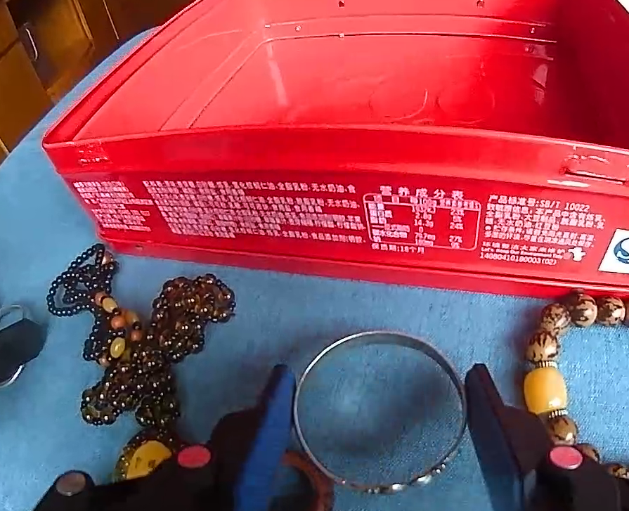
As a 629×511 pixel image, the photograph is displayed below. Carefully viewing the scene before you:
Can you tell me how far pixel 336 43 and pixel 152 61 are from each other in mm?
146

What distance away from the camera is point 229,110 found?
261 mm

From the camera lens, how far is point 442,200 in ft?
0.382

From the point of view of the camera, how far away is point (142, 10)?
2.726m

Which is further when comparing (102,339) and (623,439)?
(102,339)

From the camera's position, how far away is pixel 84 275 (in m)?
0.187

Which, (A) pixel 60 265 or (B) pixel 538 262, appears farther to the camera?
(A) pixel 60 265

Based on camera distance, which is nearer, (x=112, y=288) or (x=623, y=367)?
(x=623, y=367)

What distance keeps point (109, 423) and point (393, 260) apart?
11.7 centimetres

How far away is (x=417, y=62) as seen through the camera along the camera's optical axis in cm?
25.8

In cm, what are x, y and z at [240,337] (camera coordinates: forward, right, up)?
(15.4, -2.7, -2.9)

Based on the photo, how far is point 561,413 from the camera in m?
0.104

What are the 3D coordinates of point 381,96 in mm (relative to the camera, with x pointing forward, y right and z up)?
(238, 37, 93)

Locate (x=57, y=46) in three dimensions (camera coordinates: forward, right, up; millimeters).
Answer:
(1499, -1173, 914)

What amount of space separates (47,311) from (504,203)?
0.207 m

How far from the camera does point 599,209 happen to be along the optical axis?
0.099m

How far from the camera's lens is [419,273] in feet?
0.472

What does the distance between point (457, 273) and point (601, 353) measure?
5.8 cm

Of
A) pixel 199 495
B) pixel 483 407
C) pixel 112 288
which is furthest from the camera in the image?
pixel 112 288

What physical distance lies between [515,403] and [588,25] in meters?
0.225

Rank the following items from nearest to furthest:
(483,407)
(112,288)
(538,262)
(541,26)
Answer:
1. (483,407)
2. (538,262)
3. (112,288)
4. (541,26)

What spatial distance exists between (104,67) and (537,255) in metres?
0.459

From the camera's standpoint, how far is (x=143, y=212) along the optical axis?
0.542ft
